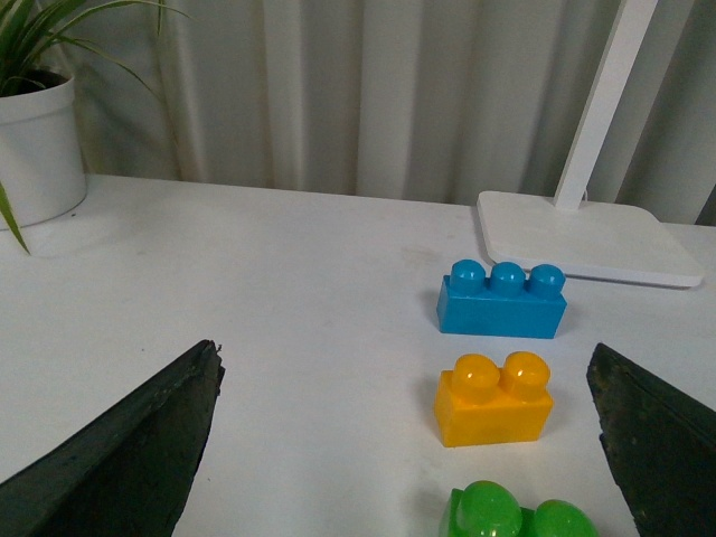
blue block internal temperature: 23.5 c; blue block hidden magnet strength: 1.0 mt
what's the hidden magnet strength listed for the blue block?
1.0 mt

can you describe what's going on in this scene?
a few colorful toy building blocks are lined up on a white table, with dark gripper fingers reaching in from the bottom corners. behind them there's a potted plant on the left, a white stand with a flat base on the right, and a pale curtain across the back.

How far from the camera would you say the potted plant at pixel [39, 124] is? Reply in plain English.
Measured from the camera, the potted plant at pixel [39, 124] is 0.434 m away.

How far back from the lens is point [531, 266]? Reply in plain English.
Seen from the camera, point [531, 266] lies at a depth of 0.454 m.

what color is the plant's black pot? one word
white

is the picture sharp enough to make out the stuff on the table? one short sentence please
yes, the objects on the table look clear and in focus.

